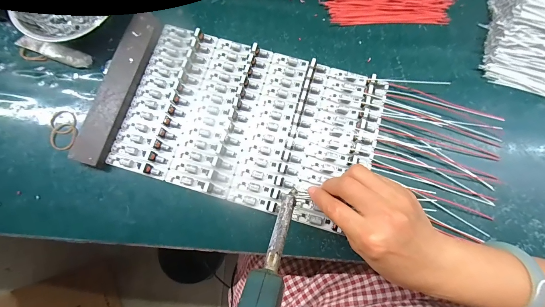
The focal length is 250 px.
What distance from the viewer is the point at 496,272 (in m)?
0.215

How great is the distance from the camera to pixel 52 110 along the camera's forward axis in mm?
302

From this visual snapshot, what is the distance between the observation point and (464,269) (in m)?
0.215

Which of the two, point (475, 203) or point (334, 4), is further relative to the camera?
point (334, 4)

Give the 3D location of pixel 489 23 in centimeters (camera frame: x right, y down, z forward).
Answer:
(28.5, -17.1, 33.3)

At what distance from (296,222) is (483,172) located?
0.223m

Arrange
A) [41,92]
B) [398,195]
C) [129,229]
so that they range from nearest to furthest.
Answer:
[398,195], [129,229], [41,92]

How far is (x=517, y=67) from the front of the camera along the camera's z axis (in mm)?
308

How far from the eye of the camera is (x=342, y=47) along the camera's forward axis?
32.8cm

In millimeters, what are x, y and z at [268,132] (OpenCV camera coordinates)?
(-5, -25, 302)

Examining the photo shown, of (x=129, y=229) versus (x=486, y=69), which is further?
(x=486, y=69)

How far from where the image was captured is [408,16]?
33.5cm

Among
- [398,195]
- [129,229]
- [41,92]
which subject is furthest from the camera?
[41,92]

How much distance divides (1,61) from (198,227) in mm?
332

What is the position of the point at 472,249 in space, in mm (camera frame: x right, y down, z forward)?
(176, 84, 223)

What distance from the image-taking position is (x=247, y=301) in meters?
0.173

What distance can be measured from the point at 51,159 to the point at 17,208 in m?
0.062

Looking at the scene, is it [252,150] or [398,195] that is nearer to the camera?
[398,195]

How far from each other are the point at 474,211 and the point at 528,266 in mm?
73

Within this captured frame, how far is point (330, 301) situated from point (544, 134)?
328 mm

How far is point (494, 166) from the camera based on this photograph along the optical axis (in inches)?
11.45

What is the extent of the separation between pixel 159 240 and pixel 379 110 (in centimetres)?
29.4

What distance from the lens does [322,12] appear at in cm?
33.7
